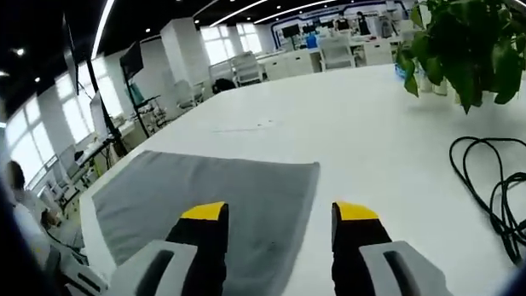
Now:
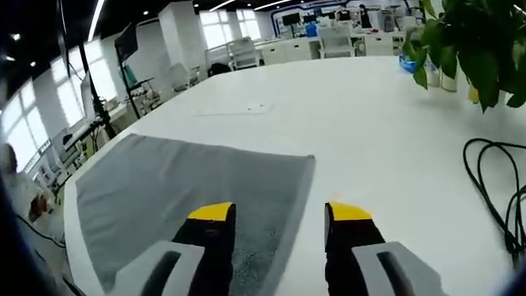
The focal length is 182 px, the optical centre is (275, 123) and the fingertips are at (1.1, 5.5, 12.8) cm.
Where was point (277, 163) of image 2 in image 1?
[286, 171]
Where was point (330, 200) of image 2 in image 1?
[337, 201]
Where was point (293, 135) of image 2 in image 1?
[299, 146]
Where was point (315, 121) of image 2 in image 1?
[318, 132]
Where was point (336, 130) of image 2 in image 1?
[336, 140]
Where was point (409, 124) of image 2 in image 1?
[401, 129]
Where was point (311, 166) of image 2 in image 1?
[316, 172]
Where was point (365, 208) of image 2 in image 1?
[371, 208]
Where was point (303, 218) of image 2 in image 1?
[310, 220]
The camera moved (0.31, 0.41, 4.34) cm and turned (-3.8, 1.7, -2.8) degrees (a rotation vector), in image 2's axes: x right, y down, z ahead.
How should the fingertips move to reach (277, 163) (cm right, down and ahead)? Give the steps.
In image 1: (286, 171)
Lens distortion: small
With the camera's turn undone = (286, 171) rotated by (3.8, -1.7, 2.8) degrees = (278, 159)
Shift in y = 159 - 163 = -4 px, too small to triangulate
Depth by eye: about 26.1 cm
Right of the camera = (x - centre x) * depth / focal length = (277 - 275) * 26.1 / 182 = 0.3 cm
Down from the camera = (y - centre y) * depth / focal length = (163 - 123) * 26.1 / 182 = 5.7 cm
From the fingertips = (right, down, depth) - fingertips = (0.3, 5.7, 26.1) - (1.1, 5.5, 12.8) = (-0.8, 0.2, 13.3) cm
Would the fingertips close on that exact spot? no
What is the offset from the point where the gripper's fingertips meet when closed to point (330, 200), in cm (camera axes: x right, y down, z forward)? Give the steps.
In image 1: (337, 201)
Lens distortion: too large to triangulate
Depth by eye: about 18.2 cm
Right of the camera: about 6.1 cm
Down from the camera: about 8.6 cm
From the fingertips = (right, down, depth) - fingertips = (6.1, 8.6, 18.2) - (1.1, 5.5, 12.8) = (5.0, 3.1, 5.4) cm
Would the fingertips close on that exact spot? no
